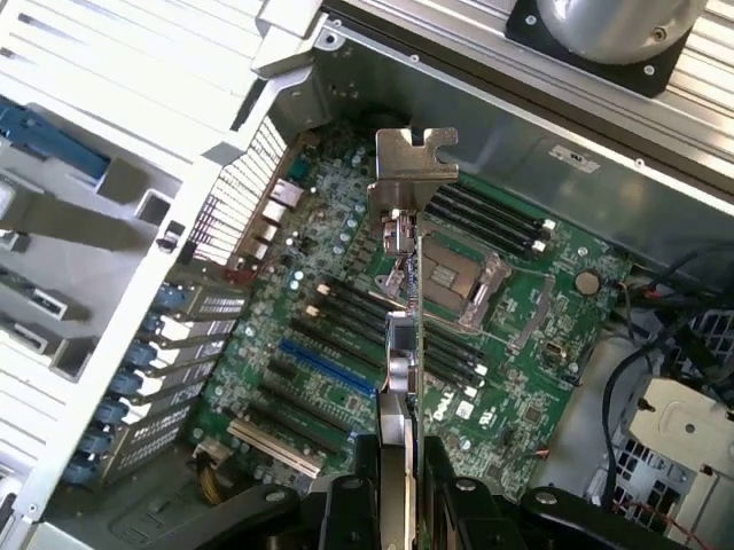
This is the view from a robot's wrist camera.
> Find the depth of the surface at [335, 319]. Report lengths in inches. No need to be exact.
16 in
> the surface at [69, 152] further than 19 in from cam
no
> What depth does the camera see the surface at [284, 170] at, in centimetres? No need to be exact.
39 cm
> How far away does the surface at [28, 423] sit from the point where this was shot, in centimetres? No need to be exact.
43 cm
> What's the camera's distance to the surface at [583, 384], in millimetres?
384 mm
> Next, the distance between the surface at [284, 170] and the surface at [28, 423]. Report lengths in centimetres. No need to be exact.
35 cm
